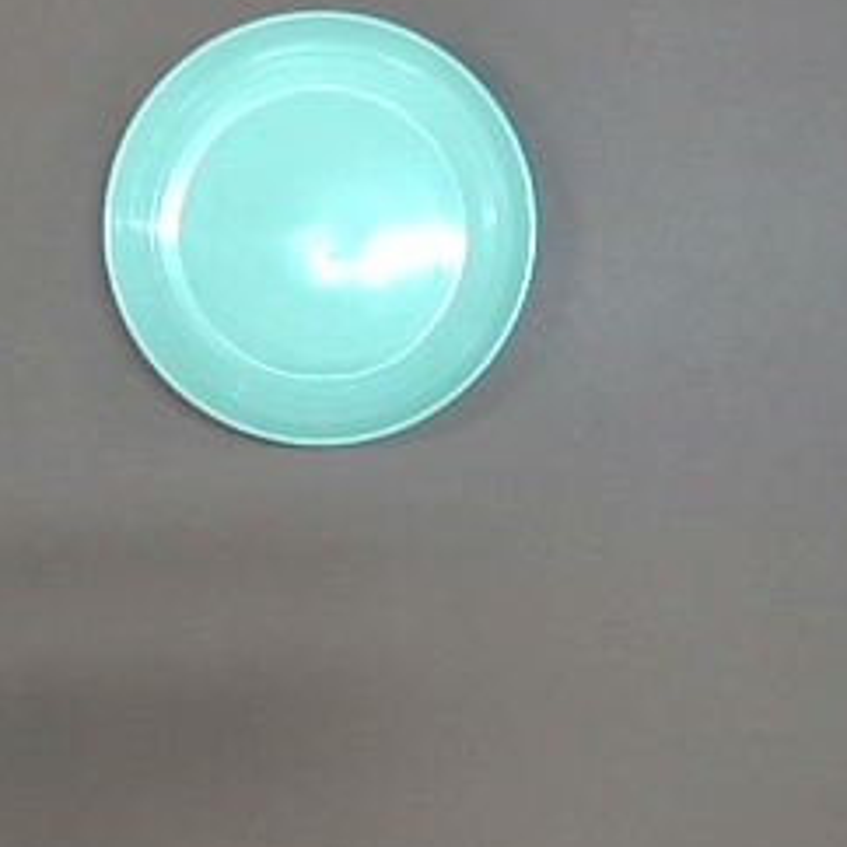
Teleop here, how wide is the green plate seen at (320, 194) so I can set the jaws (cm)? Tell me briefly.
Approximately 19.6 cm.

